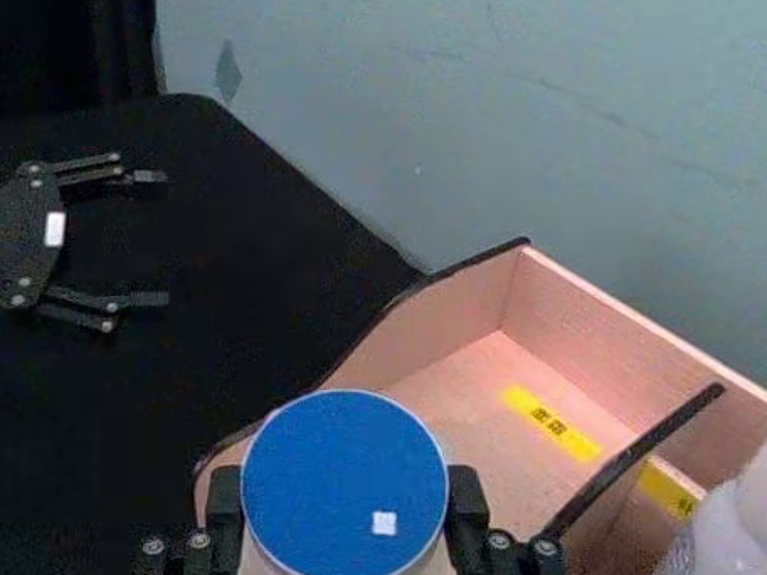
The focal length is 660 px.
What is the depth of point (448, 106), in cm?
46.7
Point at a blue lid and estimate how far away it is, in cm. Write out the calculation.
Location: (345, 474)
Opposite edges: (243, 488), (446, 488)
Apparent size = 446 - 243 = 203 px
Actual size: about 4.5 cm
Distance = focal length * actual size / apparent size = 660 * 4.5 / 203 = 14.6 cm
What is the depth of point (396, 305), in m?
0.290
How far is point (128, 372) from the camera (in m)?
0.438
